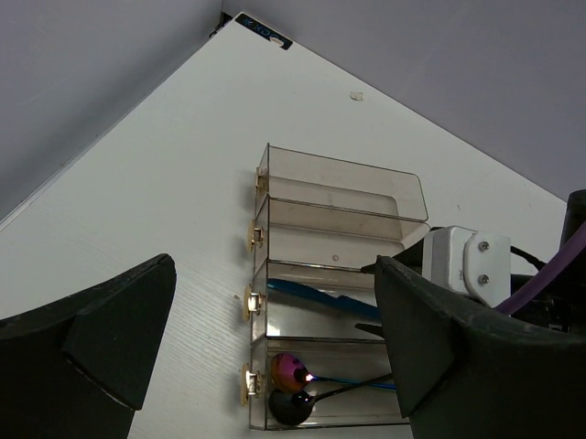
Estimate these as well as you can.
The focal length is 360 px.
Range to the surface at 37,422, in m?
0.073 metres or so.

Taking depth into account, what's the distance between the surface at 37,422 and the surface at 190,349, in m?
Estimated: 0.322 metres.

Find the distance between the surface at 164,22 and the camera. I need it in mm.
I'd say 532 millimetres.

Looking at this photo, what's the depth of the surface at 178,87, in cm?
Close to 53.9 centimetres.

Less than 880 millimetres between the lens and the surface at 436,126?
yep

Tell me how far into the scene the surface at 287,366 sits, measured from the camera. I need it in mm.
I'd estimate 367 millimetres.

